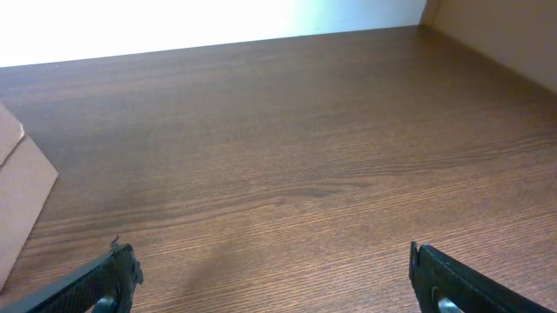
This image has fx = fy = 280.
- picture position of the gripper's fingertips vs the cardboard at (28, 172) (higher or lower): lower
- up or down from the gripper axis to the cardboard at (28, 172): down
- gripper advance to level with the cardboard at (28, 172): 16 centimeters
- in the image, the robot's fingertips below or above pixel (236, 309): above
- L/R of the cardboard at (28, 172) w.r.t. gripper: left
